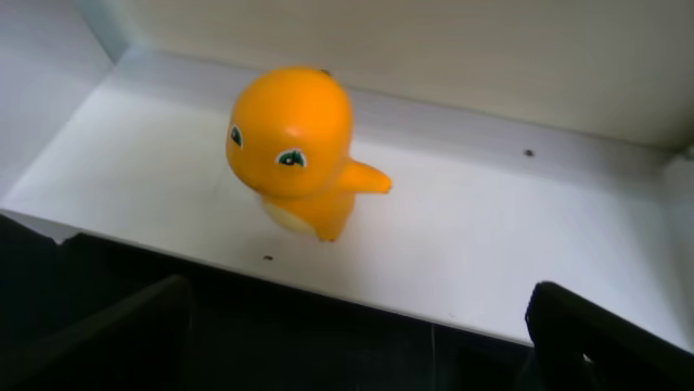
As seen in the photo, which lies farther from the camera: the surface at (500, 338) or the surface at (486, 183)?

The surface at (486, 183), it's more distant.

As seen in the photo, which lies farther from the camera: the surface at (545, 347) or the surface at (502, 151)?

The surface at (502, 151), it's more distant.

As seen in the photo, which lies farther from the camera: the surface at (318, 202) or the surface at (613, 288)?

The surface at (613, 288), it's more distant.

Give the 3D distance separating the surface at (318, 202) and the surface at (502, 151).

My estimate is 189mm.

